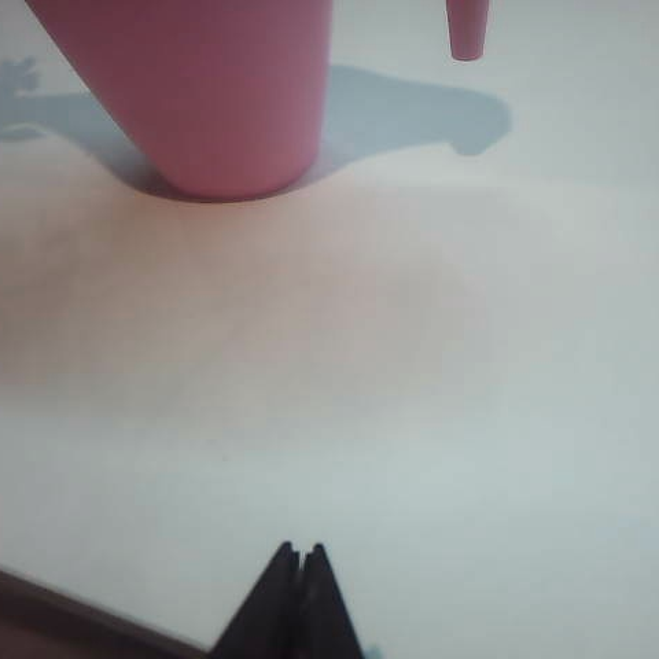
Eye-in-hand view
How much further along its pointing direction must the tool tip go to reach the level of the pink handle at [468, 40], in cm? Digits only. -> 21.2
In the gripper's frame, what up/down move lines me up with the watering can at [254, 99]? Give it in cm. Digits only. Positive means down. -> -2.9
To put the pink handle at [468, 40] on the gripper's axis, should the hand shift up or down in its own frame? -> up
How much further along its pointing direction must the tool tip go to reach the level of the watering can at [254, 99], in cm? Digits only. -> 19.7
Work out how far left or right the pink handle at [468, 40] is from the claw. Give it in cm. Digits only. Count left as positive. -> -4.7
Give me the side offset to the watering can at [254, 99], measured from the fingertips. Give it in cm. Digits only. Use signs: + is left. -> 3.8
